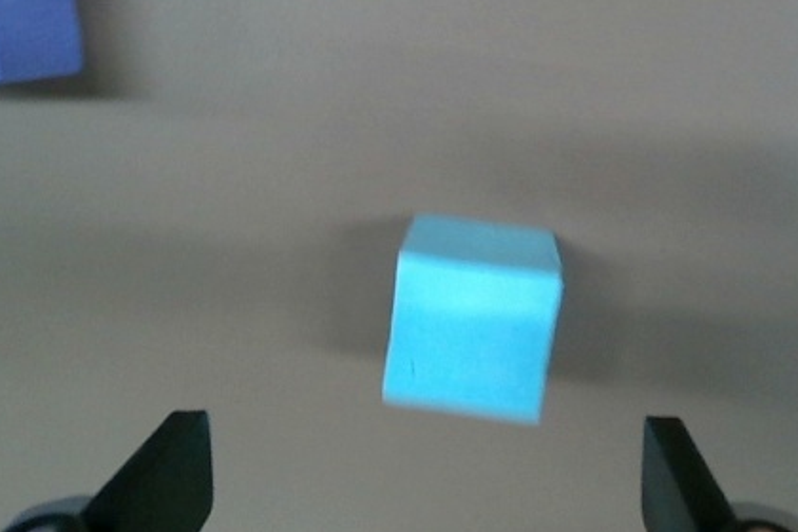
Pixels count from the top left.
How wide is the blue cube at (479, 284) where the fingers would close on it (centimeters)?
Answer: 6.1
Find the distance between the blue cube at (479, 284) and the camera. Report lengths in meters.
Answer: 0.278
